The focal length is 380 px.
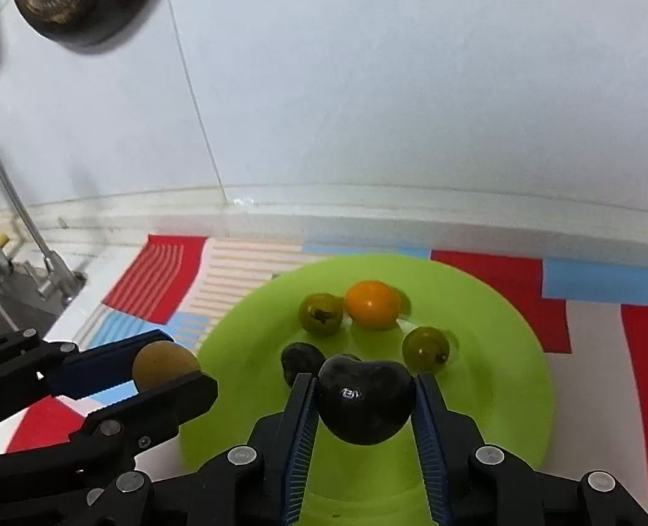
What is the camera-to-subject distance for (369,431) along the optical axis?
0.103 meters

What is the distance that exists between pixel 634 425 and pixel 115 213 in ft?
1.714

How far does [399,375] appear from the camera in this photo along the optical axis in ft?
0.348

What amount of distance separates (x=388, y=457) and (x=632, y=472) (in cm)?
14.4

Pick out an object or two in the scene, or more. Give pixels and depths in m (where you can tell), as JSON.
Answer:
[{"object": "lime-green plate", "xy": [493, 351], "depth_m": 0.207}, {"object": "tap", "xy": [9, 190]}, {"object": "dark glossy fruit", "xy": [365, 396], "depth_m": 0.103}, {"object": "orange tomato", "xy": [371, 303], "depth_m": 0.238}, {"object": "small dark fruit", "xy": [300, 361], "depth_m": 0.215}, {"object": "tan round fruit", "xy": [162, 361], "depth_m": 0.149}]

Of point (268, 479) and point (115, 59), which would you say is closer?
point (268, 479)

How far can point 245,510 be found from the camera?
2.53 inches

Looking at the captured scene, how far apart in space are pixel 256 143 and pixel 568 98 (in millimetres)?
233

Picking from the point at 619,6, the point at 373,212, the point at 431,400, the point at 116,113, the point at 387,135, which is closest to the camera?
the point at 431,400

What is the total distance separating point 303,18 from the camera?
0.709ft

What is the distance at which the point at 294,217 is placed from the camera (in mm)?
315

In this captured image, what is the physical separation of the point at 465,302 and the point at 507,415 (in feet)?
0.277

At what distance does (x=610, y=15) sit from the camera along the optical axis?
14.2 centimetres

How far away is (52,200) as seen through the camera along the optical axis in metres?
0.454

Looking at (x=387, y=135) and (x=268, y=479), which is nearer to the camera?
(x=268, y=479)

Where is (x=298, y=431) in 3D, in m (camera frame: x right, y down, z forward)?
(-0.007, 0.042, 0.089)

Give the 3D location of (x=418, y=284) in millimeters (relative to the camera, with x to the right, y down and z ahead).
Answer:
(65, 15, 258)

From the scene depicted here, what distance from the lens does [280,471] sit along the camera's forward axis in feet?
0.241
